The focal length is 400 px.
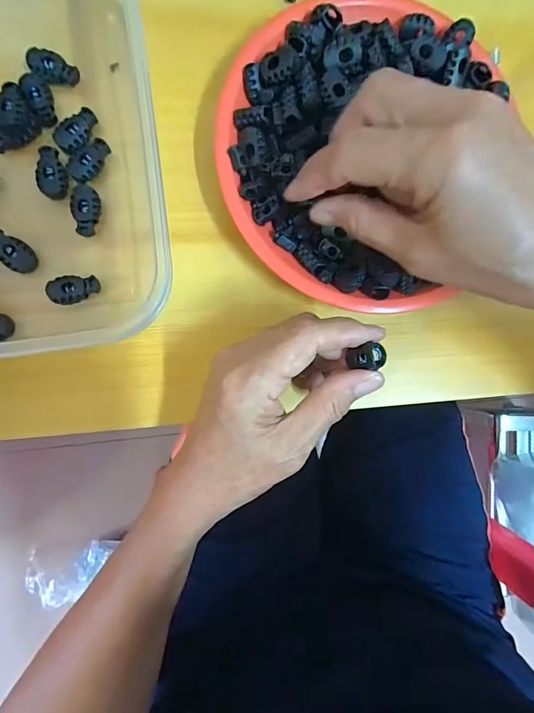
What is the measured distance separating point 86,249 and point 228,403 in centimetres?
14.3

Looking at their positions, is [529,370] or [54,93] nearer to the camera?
[54,93]

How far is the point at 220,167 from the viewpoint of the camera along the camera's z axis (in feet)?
0.77

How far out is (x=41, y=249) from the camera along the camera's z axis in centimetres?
24.3

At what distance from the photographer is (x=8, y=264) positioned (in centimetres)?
23.7

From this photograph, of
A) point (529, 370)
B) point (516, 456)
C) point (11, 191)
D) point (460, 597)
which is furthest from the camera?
point (516, 456)

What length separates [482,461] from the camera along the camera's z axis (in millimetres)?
642

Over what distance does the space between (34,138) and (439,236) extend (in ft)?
0.79

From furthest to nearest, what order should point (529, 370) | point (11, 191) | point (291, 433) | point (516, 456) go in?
point (516, 456) > point (529, 370) > point (11, 191) > point (291, 433)

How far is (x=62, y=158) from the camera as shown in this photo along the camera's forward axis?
0.794ft

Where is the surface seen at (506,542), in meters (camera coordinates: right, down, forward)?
(0.264, 0.205, 0.428)

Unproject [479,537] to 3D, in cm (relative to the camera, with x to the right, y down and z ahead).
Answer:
(22.8, 19.3, 41.7)

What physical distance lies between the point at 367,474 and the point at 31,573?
623 mm

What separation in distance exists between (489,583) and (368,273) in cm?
36.1

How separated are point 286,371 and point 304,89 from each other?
15.9 cm

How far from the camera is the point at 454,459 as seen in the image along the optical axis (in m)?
0.44

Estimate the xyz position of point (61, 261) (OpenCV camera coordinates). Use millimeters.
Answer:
(-127, -59, 247)

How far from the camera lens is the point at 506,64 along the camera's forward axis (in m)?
0.35

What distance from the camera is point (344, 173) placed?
0.17 meters

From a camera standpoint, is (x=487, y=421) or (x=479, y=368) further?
(x=487, y=421)

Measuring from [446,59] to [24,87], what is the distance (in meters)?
0.25

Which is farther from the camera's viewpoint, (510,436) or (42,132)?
(510,436)

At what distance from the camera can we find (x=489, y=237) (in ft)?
0.52
